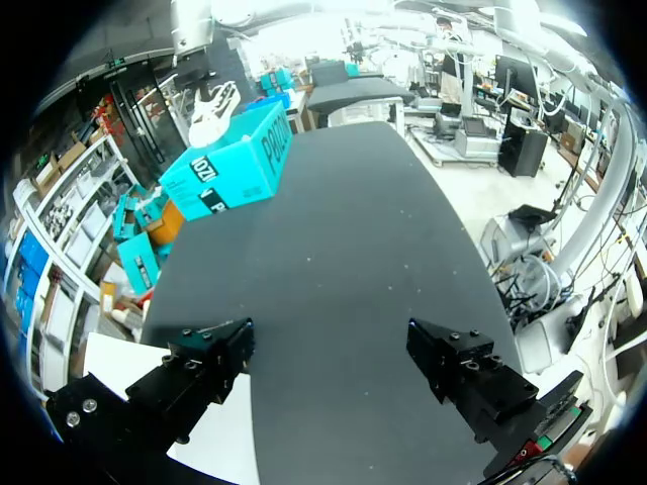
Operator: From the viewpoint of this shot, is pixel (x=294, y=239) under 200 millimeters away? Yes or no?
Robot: no
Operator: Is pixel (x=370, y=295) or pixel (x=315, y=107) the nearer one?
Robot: pixel (x=370, y=295)
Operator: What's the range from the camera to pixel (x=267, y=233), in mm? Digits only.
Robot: 412
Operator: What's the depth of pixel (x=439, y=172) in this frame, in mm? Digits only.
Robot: 1586
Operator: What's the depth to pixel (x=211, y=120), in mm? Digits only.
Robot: 384
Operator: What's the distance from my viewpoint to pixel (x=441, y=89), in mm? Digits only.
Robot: 2201
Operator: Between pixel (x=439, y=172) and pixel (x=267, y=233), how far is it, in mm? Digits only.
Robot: 1705
